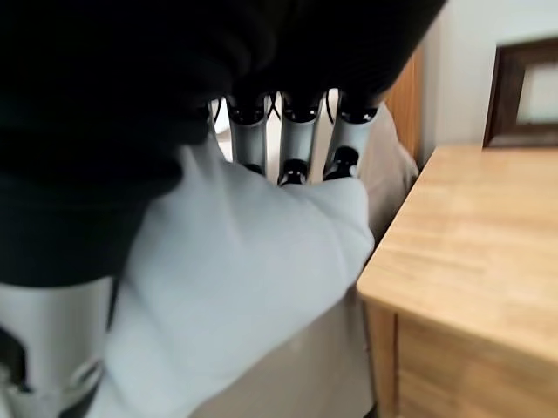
| direct distance the point at (309, 268)–the point at (302, 263) (cm) | 0.4 |
| depth to the point at (401, 222) (cm) | 52.8 |
| spatial distance the point at (289, 157) to the point at (165, 217) (cm) | 9.3 |
| nearer the camera, the point at (165, 217) or the point at (289, 157) | point at (165, 217) |
| the point at (302, 263) depth estimate (cm) | 9.9 |
| the point at (180, 158) range from camera (cm) | 6.7 |
| Euclidean the point at (274, 329)–the point at (180, 158) (cm) | 6.5 |
